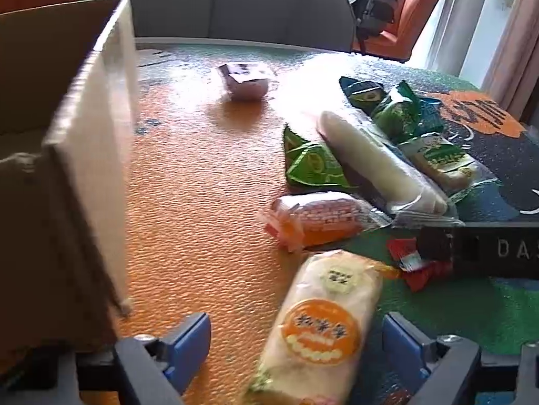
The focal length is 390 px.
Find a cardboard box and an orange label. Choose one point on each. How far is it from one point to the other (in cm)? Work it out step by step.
Cardboard box: at (8, 119), depth ≈ 22.0 cm
Orange label: at (317, 328), depth ≈ 13.4 cm
Offset across the image ≈ 24.5 cm
Depth offset = 22.0 − 13.4 = 8.6 cm
Straight-line distance = √(offset across the image² + depth offset²) = √(24.5² + 8.6²) = 26.0 cm
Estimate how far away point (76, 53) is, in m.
0.21
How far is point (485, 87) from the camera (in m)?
1.65
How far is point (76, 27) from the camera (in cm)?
19.9
